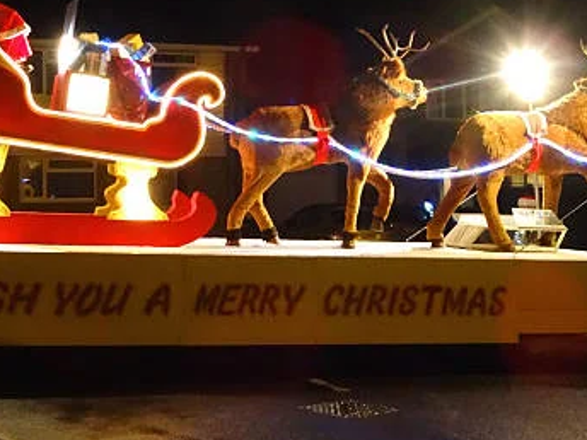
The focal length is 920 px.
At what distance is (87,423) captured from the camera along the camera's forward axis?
296 inches

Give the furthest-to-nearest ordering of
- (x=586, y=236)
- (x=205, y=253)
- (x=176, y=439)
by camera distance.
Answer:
(x=586, y=236) > (x=205, y=253) > (x=176, y=439)

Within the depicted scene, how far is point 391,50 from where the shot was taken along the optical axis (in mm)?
11196

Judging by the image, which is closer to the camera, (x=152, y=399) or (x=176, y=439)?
(x=176, y=439)

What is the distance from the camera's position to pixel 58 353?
32.3 ft

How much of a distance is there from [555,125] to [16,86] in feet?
21.1

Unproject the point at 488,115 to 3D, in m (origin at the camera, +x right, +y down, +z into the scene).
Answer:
(2.29, -1.24, 11.09)

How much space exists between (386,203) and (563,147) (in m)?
2.20

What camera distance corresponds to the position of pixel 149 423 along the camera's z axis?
764cm

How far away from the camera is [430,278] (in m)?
9.14

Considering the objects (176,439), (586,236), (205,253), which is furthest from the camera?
(586,236)

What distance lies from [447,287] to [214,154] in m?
18.9

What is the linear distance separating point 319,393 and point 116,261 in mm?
2445

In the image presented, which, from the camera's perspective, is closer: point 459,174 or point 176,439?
point 176,439

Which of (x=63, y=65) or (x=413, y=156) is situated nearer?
(x=63, y=65)

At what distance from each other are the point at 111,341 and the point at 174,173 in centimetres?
1926

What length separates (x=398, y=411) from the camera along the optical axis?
8.47 metres

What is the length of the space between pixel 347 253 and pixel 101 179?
18.5 metres

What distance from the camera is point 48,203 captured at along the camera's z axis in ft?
87.4

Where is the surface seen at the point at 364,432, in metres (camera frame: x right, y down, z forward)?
(0.57, 1.74, 7.67)

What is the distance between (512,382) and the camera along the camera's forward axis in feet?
32.5

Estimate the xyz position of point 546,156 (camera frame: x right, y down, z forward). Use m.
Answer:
(3.06, -0.78, 11.49)

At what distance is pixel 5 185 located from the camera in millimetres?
26577
